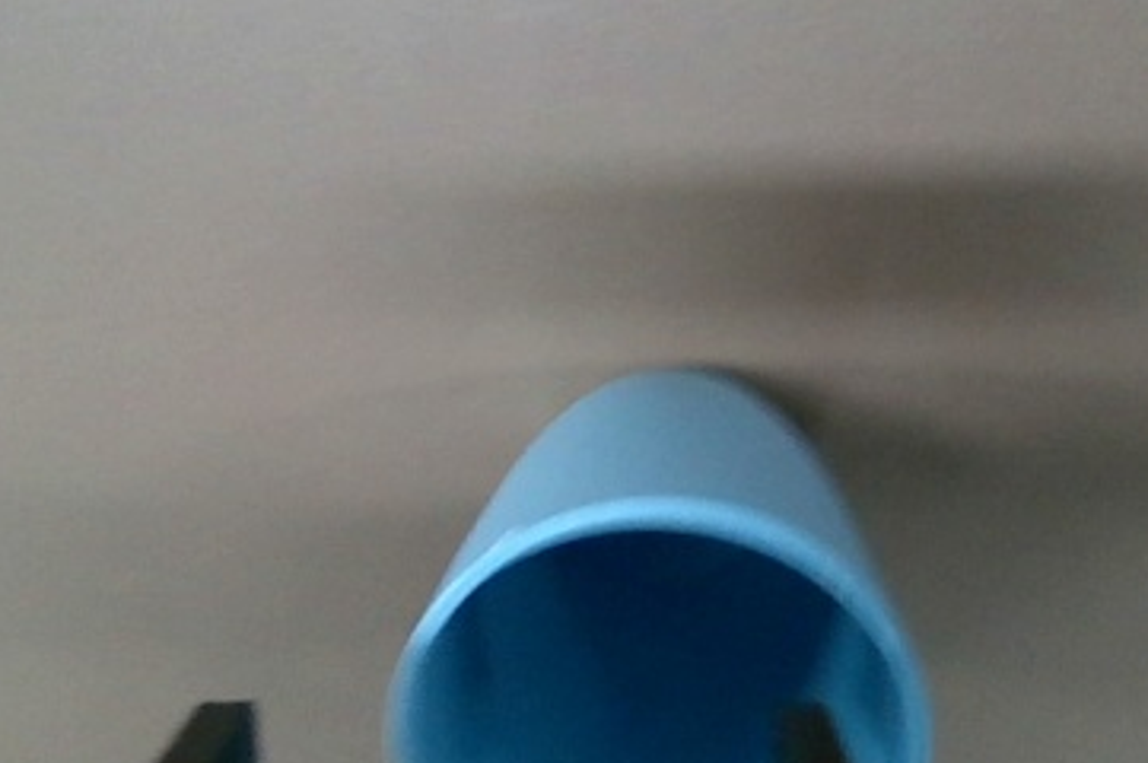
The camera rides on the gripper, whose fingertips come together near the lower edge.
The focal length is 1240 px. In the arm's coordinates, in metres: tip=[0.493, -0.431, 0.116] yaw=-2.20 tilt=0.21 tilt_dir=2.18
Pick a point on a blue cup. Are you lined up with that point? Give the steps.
Blue cup: pixel (659, 586)
Spot straight below the gripper: (581, 405)
Error right in the image ≈ 0.018 m
Error up in the image ≈ -0.041 m
Image right, in the arm's axes = (cos(yaw), sin(yaw)) = (cos(-2.20), sin(-2.20)) = (-0.589, -0.808)
Image up, in the arm's axes = (-sin(yaw), cos(yaw)) = (0.808, -0.589)
Move = error right · image right + error up · image up = 0.018 · (-0.589, -0.808) + (-0.041) · (0.808, -0.589) = (-0.044, 0.010) m
New position = tip + move = (0.493, -0.431) + (-0.044, 0.010) = (0.449, -0.421) m
Length of the move = √((-0.044)² + 0.010²) = 0.045 m
Lined up (within 0.02 m)? 0.045 ≥ 0.02, so no
